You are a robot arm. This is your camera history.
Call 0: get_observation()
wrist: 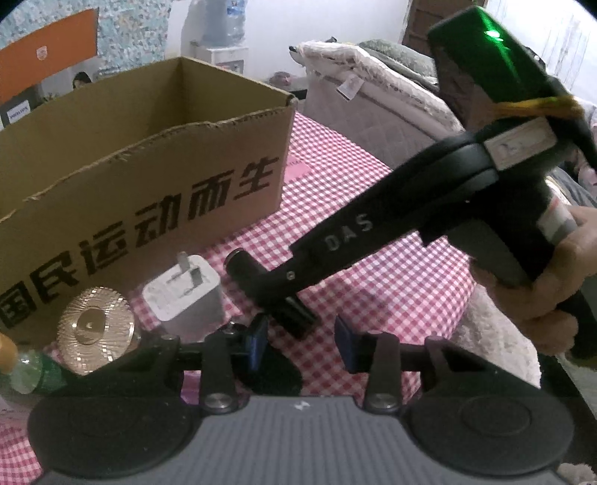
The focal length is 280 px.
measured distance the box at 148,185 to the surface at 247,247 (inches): 4.1
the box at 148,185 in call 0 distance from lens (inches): 5.5
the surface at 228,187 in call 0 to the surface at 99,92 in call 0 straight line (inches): 8.9
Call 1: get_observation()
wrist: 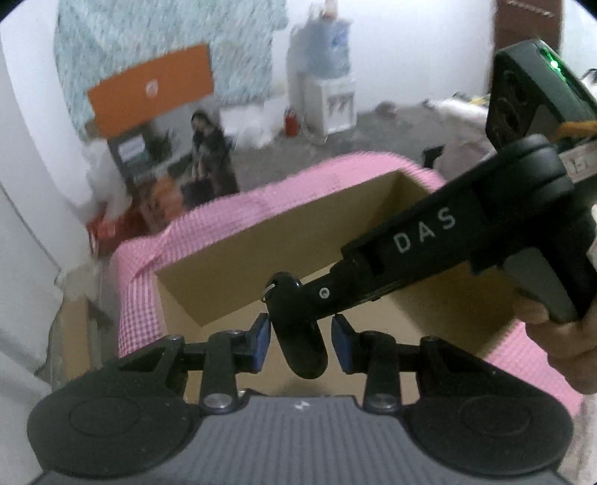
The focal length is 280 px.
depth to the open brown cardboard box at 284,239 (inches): 11.8
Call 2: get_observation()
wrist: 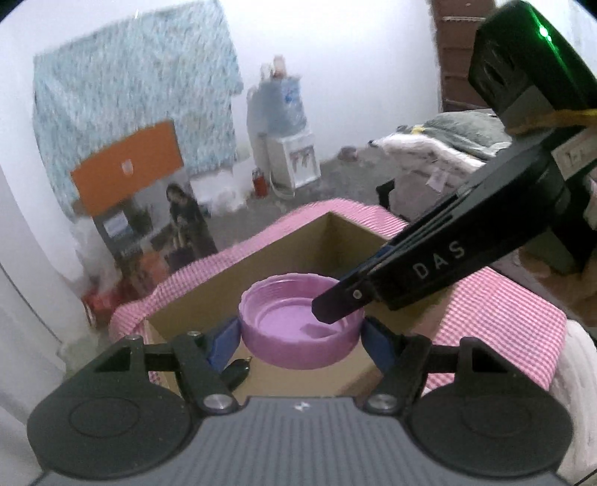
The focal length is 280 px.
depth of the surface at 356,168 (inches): 78.9
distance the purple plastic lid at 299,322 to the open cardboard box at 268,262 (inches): 9.4
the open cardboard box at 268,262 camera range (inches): 15.3
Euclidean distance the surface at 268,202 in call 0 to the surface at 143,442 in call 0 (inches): 8.5
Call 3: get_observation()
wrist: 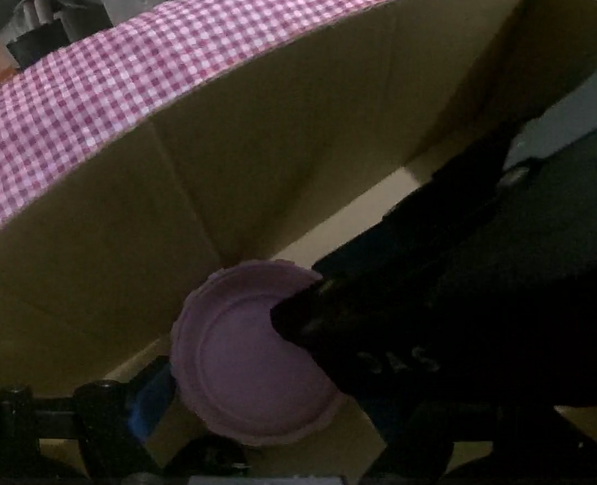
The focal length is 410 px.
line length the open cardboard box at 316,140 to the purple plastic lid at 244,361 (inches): 3.3
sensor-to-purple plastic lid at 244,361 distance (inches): 5.9
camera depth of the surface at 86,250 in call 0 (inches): 5.1
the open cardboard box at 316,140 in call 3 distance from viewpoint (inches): 5.4
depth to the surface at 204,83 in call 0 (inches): 9.7
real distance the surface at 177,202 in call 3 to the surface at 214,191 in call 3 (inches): 0.5
